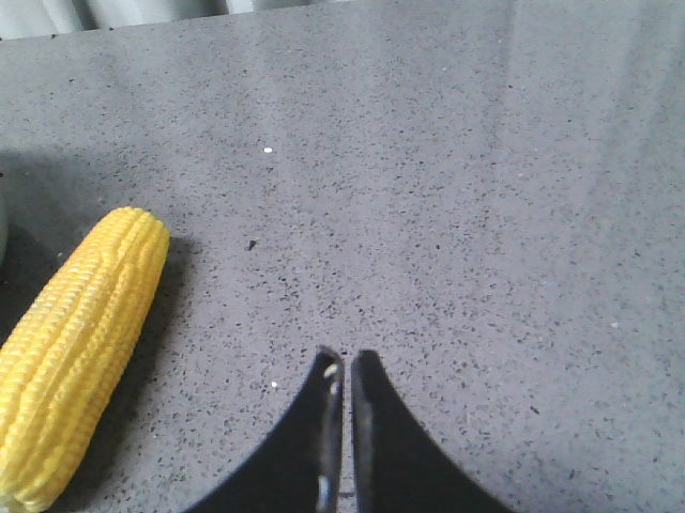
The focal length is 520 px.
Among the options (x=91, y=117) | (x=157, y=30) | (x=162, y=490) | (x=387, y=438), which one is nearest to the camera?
(x=387, y=438)

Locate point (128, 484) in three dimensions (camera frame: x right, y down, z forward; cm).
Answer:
(-9.3, 10.3, 22.7)

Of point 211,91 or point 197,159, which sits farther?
point 211,91

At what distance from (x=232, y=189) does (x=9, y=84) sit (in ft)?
1.00

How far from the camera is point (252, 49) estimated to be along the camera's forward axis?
0.51 meters

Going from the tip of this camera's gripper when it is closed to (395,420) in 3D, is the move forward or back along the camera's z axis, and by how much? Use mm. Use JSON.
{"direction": "back", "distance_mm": 34}

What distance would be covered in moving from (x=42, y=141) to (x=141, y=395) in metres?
0.28

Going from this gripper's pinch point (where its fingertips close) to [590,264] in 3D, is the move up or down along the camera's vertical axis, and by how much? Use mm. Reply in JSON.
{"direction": "up", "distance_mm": 21}

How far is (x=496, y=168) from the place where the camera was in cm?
34.9

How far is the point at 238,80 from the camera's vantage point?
46.7cm

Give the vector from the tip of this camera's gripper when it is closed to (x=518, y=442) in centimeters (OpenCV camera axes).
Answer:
(7.2, 5.2, 10.6)

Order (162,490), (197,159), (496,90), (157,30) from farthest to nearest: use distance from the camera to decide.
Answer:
(157,30), (496,90), (197,159), (162,490)

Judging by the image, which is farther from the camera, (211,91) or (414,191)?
(211,91)

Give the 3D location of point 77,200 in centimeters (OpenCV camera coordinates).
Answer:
(-18.8, -3.1, 36.9)

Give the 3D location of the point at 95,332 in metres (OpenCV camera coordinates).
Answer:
(-0.112, 0.039, 0.237)

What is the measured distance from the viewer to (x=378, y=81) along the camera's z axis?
0.44 meters

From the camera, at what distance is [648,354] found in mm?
245

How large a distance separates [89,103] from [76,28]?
0.17 metres

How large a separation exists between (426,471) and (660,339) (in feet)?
0.74

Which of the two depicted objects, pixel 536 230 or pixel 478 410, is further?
pixel 536 230

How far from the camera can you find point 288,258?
31.1cm

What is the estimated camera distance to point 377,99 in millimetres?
424

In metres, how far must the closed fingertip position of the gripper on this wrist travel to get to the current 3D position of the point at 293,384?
0.14

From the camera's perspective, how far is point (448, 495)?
65 mm

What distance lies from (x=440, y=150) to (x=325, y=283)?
0.14 metres

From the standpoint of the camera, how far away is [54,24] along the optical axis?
1.881ft

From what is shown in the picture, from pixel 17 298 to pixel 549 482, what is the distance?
0.974 ft
